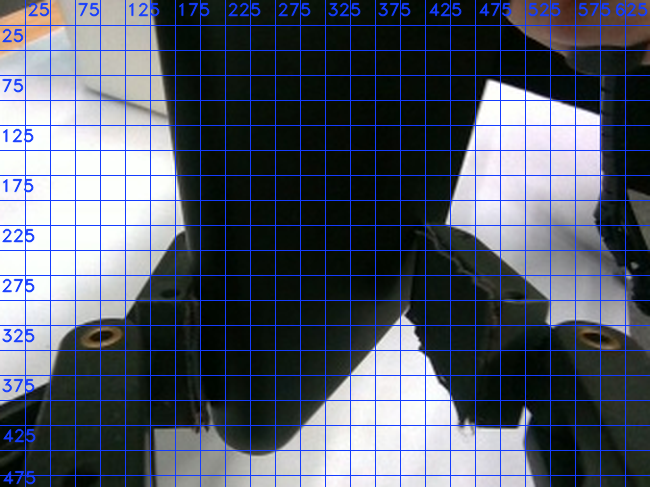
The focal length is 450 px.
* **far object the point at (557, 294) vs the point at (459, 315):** point at (557, 294)
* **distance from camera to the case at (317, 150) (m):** 0.073
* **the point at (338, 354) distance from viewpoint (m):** 0.105
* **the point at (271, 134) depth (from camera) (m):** 0.064
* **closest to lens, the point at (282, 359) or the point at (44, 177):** point at (282, 359)
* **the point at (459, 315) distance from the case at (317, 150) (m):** 0.042
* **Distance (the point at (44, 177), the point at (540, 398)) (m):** 0.297
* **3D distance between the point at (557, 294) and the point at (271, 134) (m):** 0.266
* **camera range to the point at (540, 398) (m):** 0.077
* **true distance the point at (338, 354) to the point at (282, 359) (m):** 0.023
